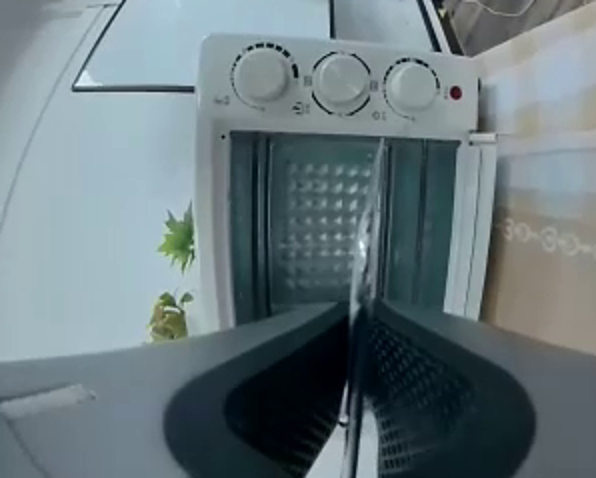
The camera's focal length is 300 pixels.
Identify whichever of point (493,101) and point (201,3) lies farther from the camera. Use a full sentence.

Comparing how far point (493,101) and point (201,3) are from the camera, the farther is point (201,3).

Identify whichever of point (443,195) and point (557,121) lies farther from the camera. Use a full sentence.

Comparing how far point (443,195) and point (557,121) are from the camera, the farther is point (443,195).

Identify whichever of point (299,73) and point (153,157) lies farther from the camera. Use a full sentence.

Comparing how far point (299,73) and point (153,157) are from the camera, the farther is point (153,157).

